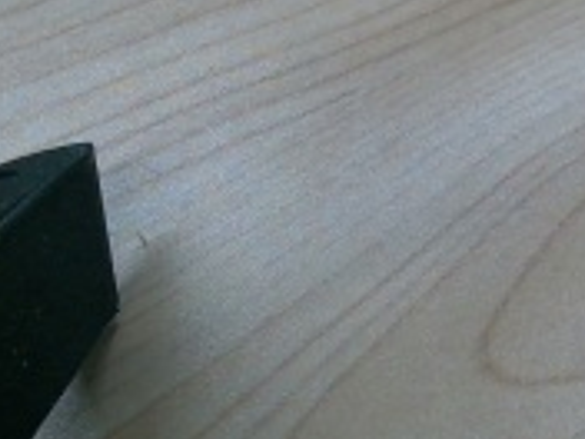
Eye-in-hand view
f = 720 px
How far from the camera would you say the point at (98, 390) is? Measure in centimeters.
From the lens, the point at (98, 390) is about 9.7 cm away.

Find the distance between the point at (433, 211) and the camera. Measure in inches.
The z-distance from the camera to the point at (433, 211) is 3.9 in.

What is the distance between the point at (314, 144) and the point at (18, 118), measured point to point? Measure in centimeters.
Going straight from the point at (314, 144) to the point at (18, 118) covers 4.4 cm.

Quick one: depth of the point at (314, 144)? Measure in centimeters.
From the lens, the point at (314, 144) is about 10.5 cm away.

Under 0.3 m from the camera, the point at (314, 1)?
yes

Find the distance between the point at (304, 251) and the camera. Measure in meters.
Along the camera's viewing axis, the point at (304, 251) is 0.100 m out.

